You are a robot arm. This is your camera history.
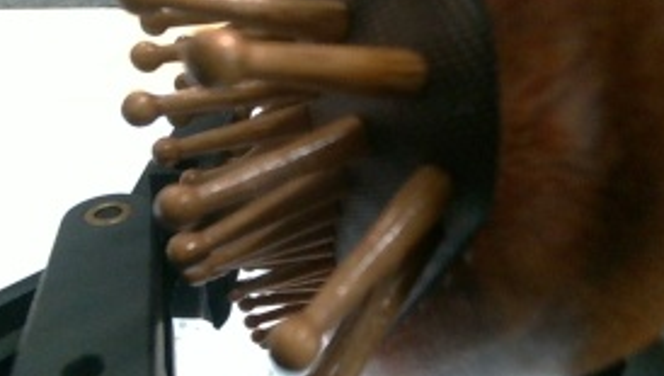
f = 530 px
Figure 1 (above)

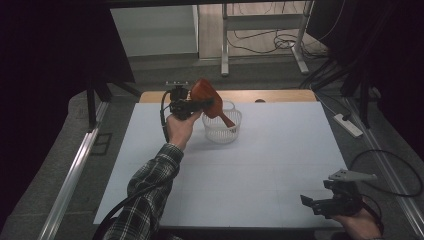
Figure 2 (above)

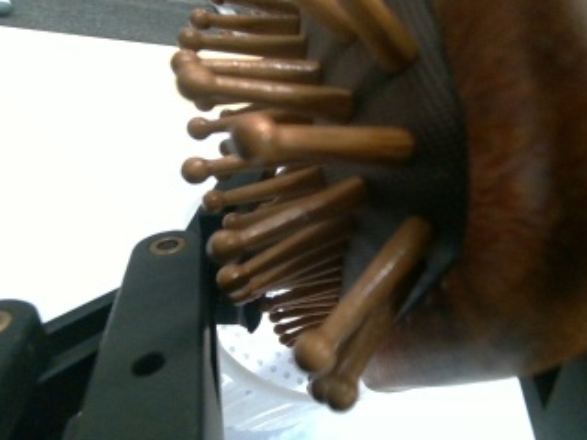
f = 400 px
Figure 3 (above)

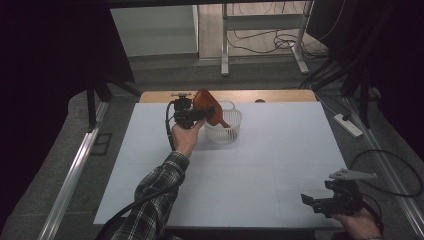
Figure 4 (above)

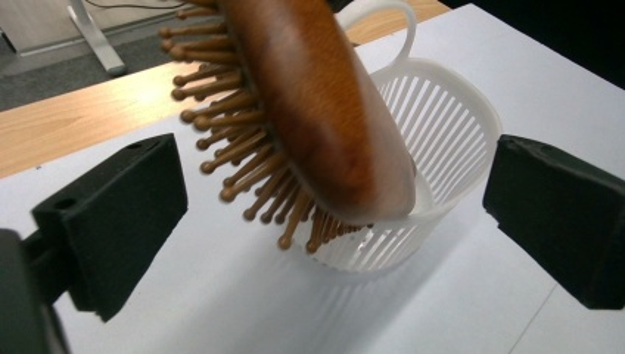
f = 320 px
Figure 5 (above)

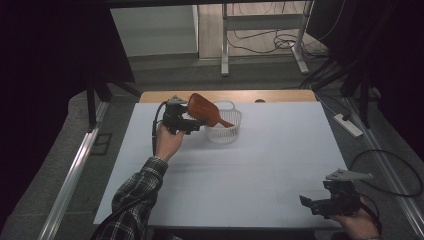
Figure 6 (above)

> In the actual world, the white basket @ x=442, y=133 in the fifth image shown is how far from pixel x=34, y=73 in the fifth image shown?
145.4 cm
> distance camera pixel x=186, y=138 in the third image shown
28.7 cm
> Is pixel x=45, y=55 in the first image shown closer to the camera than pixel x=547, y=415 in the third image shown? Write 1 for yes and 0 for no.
0
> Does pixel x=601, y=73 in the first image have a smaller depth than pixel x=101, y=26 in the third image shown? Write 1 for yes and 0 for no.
1
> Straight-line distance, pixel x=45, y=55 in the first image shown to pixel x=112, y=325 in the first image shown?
31.3 cm
